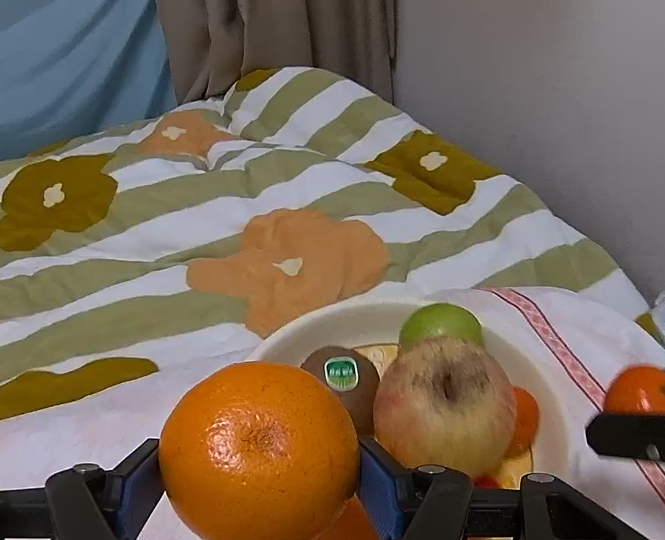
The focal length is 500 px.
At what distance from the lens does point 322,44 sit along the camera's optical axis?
1307 millimetres

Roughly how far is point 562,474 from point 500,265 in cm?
45.9

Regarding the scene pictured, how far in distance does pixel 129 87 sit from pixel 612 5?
1233 mm

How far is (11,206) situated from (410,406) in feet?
2.881

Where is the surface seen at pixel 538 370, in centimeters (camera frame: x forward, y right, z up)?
(28.4, 12.8, -5.7)

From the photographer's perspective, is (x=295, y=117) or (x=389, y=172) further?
(x=295, y=117)

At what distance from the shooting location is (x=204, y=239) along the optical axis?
0.738 m

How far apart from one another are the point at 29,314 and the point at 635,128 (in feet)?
3.501

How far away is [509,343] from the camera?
302 millimetres

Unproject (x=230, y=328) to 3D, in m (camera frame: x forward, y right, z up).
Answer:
(0.605, -0.126, -0.072)

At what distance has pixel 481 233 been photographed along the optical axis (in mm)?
729

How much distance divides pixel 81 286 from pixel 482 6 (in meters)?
1.018

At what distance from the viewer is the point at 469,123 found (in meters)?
1.216

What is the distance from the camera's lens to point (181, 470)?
11.5 centimetres

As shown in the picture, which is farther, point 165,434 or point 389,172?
point 389,172

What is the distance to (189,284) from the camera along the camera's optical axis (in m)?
0.659

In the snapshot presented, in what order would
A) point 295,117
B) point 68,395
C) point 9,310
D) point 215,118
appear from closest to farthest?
point 68,395
point 9,310
point 295,117
point 215,118

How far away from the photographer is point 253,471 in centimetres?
11.2

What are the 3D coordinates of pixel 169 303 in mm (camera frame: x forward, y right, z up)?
(625, -211, -41)

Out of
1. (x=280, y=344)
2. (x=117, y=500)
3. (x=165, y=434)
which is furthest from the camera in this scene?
(x=280, y=344)

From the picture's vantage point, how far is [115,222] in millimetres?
745

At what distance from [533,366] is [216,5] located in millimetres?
1052

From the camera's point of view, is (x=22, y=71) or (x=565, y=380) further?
(x=22, y=71)
